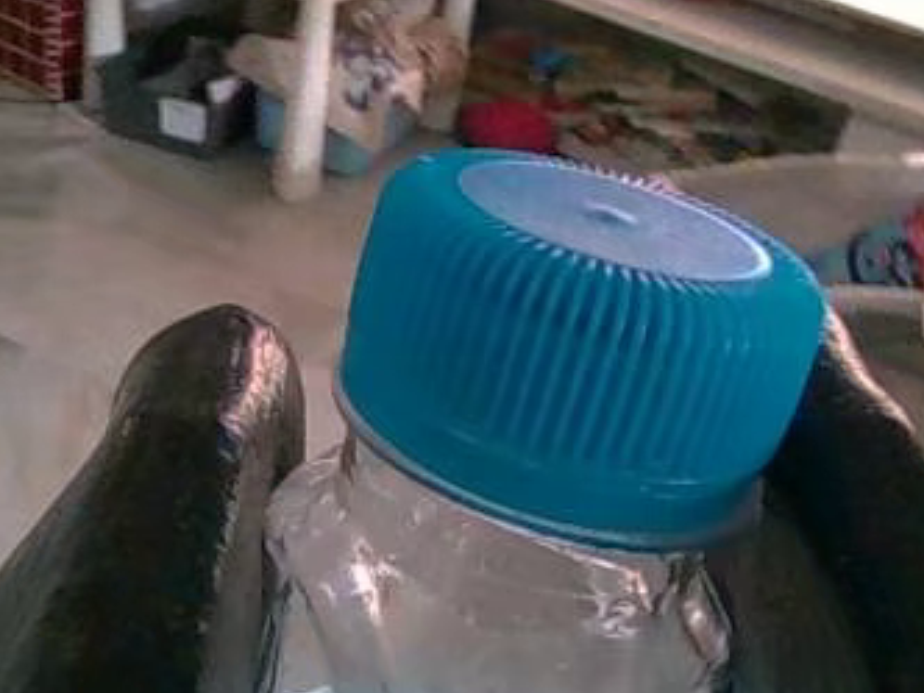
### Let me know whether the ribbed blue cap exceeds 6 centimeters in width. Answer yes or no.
no

